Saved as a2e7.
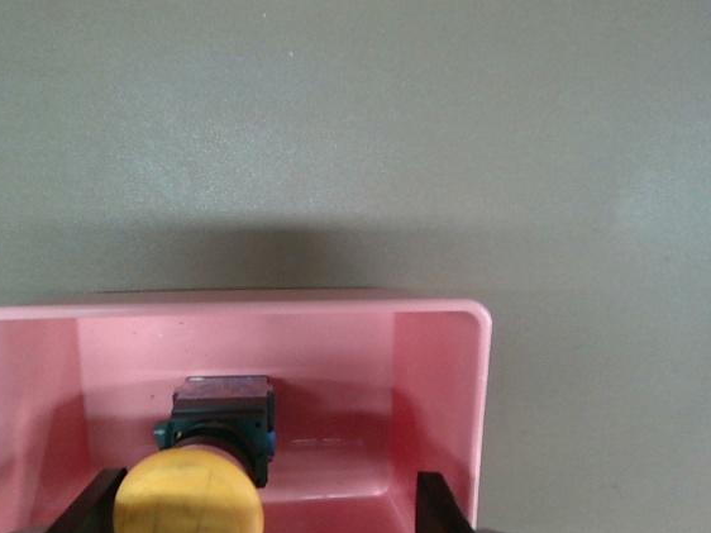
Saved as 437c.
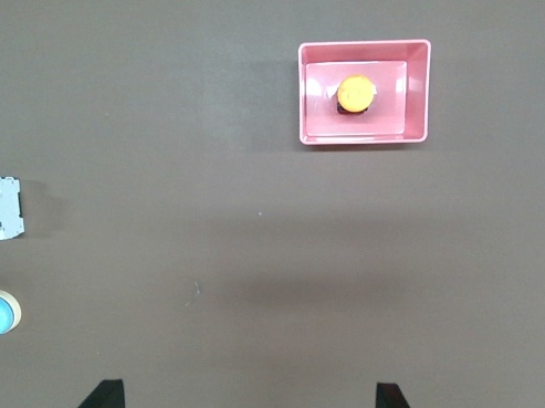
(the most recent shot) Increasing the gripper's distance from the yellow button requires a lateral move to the left.
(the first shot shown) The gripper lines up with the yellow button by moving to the left.
